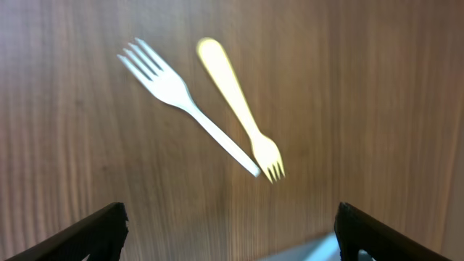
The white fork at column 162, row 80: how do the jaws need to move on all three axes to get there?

61 mm to the left / 21 mm up / 134 mm forward

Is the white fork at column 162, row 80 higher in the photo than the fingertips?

yes

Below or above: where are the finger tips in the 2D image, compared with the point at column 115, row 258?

above

